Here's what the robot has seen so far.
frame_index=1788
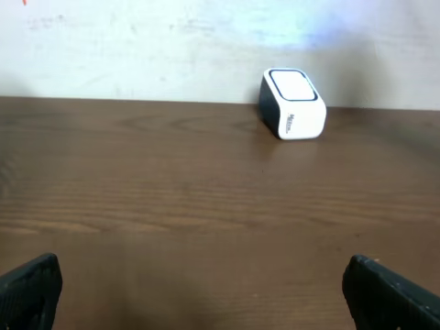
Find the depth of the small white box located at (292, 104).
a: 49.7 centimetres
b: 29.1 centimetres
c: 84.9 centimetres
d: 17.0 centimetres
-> a
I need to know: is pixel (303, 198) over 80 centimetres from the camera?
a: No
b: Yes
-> a
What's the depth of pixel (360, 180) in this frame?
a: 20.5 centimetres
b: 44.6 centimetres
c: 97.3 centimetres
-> b
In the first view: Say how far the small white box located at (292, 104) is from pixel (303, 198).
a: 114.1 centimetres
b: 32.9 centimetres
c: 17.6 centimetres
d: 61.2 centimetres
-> c
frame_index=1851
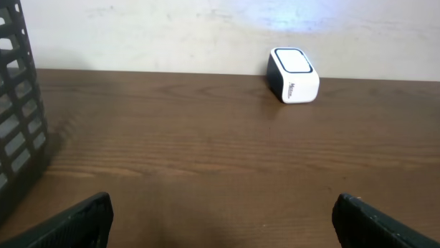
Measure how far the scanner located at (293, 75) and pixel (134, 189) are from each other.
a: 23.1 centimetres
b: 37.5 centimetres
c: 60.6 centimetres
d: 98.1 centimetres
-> b
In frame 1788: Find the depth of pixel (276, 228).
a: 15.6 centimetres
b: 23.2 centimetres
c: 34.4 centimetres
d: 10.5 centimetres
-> c
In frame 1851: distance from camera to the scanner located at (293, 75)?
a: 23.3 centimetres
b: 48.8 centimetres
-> b
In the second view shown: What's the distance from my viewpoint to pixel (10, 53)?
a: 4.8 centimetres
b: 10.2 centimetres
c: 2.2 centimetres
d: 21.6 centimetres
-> d
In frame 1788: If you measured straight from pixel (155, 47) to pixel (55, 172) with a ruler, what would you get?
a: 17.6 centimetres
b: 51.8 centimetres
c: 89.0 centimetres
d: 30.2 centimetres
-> d
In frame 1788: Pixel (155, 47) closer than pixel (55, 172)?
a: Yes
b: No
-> b
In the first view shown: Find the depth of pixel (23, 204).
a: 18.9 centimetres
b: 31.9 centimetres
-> b
